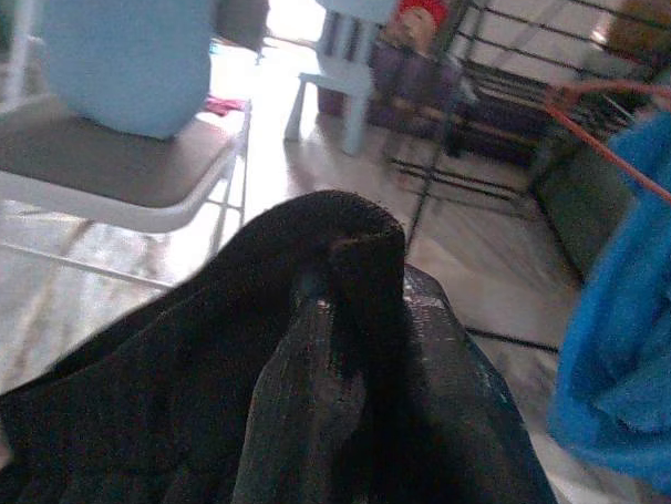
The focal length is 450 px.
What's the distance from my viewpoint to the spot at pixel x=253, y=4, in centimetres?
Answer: Approx. 79.5 centimetres
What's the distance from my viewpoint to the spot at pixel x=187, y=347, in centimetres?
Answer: Approx. 11.3 centimetres
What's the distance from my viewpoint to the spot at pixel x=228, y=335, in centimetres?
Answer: Approx. 10.9 centimetres
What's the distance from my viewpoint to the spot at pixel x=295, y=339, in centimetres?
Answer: Approx. 6.5 centimetres
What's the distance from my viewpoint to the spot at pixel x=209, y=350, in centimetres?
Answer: Approx. 11.0 centimetres
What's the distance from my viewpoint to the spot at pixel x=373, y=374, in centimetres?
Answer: Approx. 6.7 centimetres
